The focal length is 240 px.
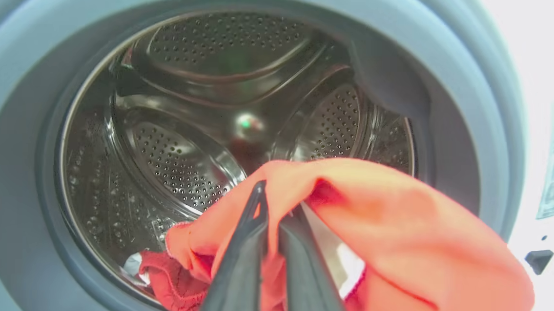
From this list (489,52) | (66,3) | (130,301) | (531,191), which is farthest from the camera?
(130,301)

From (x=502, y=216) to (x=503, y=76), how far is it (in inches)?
3.03

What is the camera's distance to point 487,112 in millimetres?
100

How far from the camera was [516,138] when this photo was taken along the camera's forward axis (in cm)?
11.1

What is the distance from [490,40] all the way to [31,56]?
172 mm

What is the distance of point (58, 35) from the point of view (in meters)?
0.08

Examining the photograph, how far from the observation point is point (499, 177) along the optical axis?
11.6 cm

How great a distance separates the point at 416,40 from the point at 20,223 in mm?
235

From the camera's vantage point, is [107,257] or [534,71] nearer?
[534,71]

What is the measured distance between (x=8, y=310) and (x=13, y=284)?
0.048 feet

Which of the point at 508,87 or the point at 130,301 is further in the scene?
the point at 130,301

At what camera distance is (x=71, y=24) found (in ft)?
0.25

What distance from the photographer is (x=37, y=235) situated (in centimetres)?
15.8

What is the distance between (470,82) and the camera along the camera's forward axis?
93mm

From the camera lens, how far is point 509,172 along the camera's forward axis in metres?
0.12

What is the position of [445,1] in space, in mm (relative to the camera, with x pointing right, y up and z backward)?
(60, 55, -82)

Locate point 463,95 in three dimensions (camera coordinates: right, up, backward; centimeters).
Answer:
(7.4, 2.4, -9.5)

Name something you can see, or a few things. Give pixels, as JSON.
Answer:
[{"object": "red clothes", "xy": [400, 231]}]
